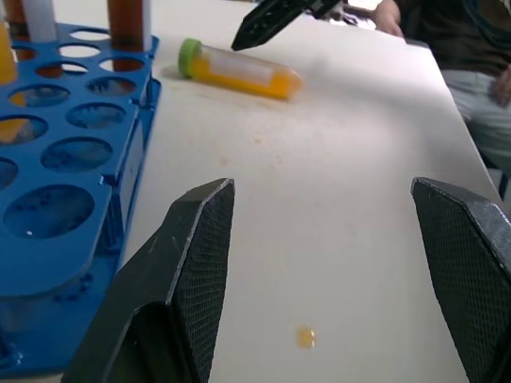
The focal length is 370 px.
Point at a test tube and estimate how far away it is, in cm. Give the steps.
Pixel: (203, 63)
Endpoints: (179, 55), (296, 89)
Apparent size = √((296 − 179)² + (89 − 55)²) = 122 px
Physical size ≈ 10.9 cm
Depth = focal length × physical size / apparent size = 370 × 10.9 / 122 = 33.1 cm
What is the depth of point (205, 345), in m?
0.072
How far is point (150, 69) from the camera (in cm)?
24.8
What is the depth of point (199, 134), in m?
0.273
